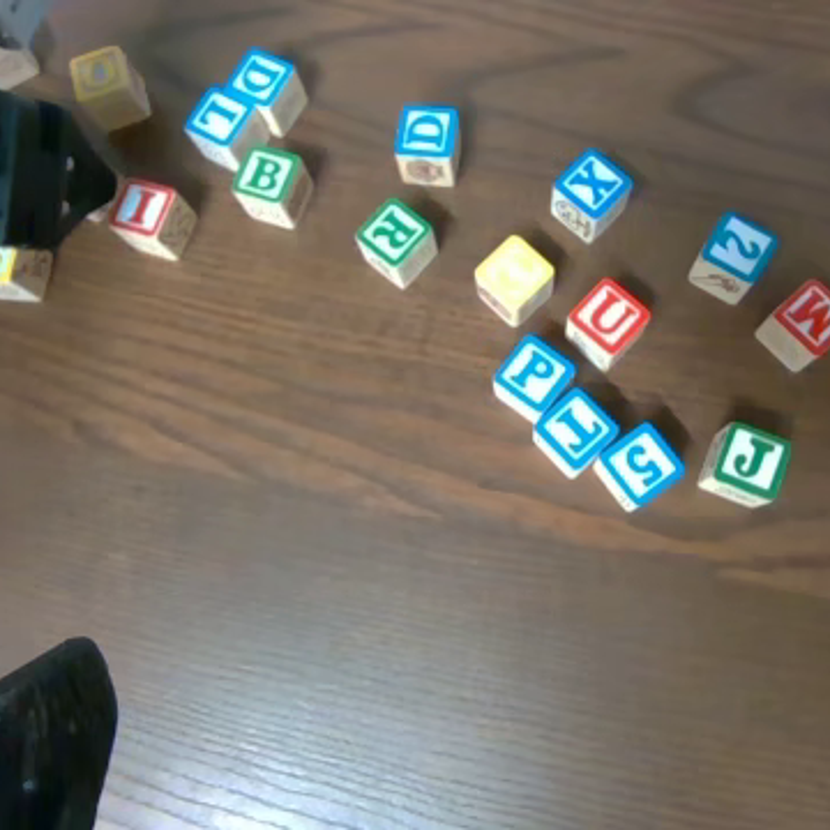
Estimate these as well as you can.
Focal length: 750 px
Q: If the robot picked up the green cube at <745, 464>, which horizontal direction would it need to carry it to reach the yellow block at <515, 273>?
A: Left.
Q: Answer up or down. In the frame, which way is the green cube at <745, 464> from the yellow block at <515, 273>?
A: Down.
